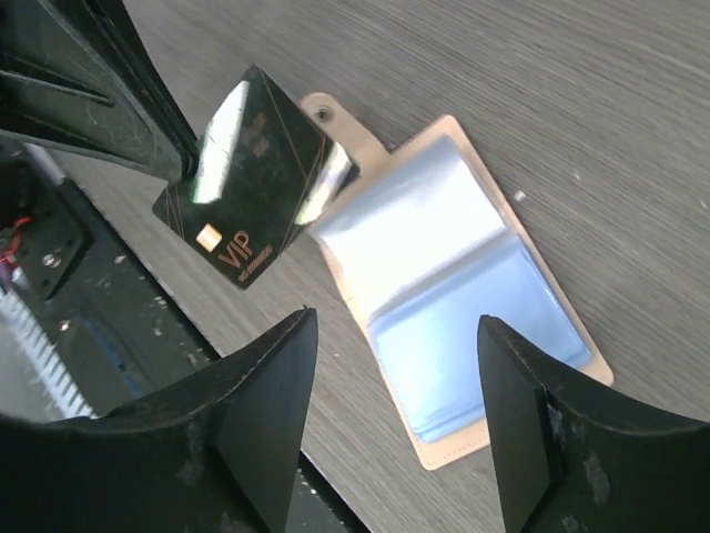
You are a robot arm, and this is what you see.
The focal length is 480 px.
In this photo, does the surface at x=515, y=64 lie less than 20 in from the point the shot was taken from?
Yes.
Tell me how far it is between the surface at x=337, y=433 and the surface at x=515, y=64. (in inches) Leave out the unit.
8.9
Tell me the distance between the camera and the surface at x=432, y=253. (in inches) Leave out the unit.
9.7
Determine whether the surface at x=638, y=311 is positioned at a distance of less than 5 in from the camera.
No.
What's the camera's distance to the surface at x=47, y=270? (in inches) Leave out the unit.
16.0
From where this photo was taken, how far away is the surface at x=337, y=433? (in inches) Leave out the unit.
10.8
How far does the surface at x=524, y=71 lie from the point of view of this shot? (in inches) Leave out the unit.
9.6
